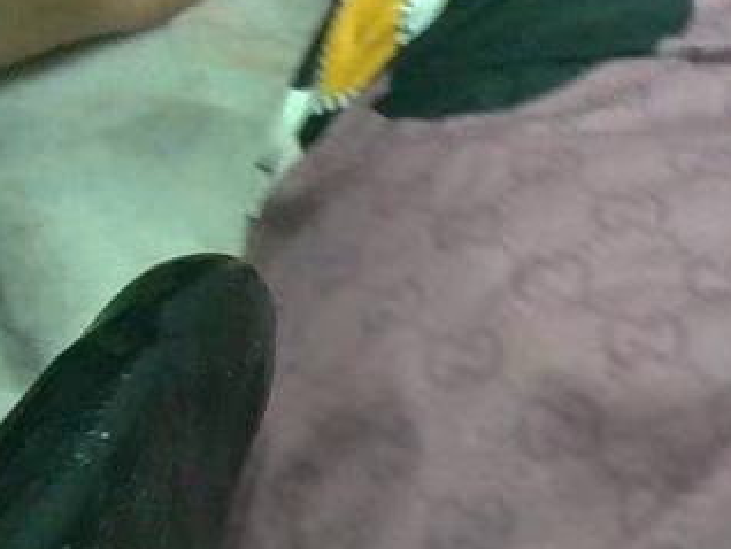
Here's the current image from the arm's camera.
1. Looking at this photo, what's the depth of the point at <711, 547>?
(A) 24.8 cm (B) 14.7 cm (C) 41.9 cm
B
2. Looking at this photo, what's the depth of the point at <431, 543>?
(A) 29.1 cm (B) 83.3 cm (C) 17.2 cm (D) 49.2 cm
C
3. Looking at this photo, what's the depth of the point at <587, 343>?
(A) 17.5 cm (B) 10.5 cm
A
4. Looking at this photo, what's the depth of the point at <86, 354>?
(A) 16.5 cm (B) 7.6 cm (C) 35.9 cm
B
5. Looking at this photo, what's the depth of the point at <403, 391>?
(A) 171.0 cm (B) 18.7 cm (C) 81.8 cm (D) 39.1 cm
B
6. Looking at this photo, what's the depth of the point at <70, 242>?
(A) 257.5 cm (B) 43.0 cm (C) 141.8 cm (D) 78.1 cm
D
